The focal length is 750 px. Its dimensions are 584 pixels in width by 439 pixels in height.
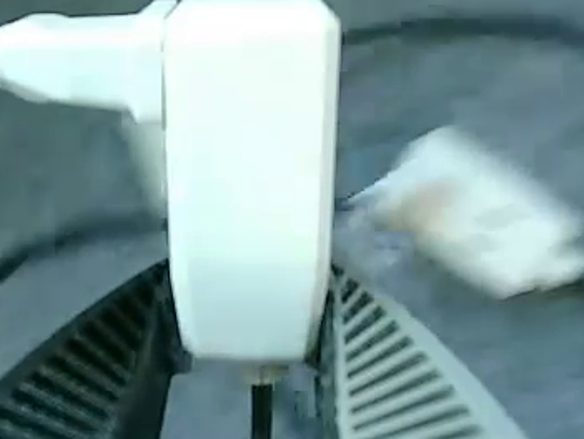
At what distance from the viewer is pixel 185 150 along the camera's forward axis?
4.09 inches

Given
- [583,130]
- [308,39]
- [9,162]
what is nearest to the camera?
[308,39]

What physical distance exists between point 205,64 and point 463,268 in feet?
0.55

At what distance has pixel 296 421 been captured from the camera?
0.28m

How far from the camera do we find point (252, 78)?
3.98 inches

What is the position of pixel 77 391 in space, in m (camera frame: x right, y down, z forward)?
(-0.027, 0.022, 0.096)

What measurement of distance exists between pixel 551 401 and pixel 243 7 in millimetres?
193

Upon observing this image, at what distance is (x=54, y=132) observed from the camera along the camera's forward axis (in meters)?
0.30

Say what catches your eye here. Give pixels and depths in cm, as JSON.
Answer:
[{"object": "white socket block", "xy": [248, 170], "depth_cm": 10.5}, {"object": "seated plug", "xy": [27, 55], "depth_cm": 11.0}]

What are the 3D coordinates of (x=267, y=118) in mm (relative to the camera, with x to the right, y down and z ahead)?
(-3, -14, 103)

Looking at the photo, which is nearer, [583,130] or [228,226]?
[228,226]

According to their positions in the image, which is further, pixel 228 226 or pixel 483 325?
pixel 483 325

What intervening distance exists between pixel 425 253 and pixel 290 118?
0.16 meters

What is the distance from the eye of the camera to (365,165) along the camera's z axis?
253mm

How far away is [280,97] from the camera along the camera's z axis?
102mm

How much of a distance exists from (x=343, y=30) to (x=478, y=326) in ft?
0.35

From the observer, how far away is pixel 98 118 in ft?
0.94

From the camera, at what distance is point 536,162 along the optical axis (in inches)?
9.19
